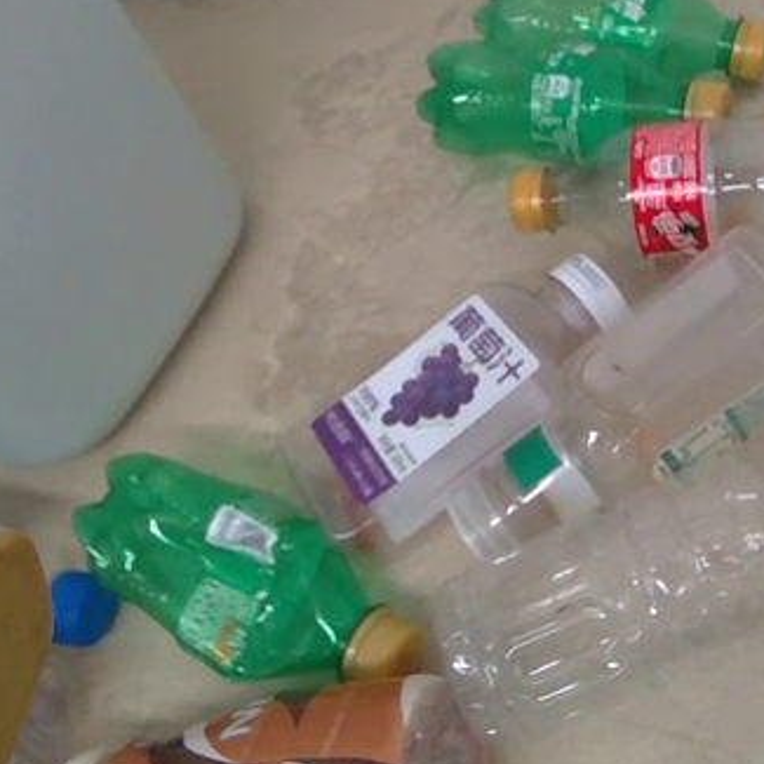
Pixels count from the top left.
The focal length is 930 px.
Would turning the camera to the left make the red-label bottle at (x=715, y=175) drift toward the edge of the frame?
yes
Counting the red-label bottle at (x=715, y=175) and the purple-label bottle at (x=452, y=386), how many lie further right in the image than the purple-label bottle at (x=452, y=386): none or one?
one
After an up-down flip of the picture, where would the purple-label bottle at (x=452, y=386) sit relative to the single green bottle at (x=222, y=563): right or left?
right
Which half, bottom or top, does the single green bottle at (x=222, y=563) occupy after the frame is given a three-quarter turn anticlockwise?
top
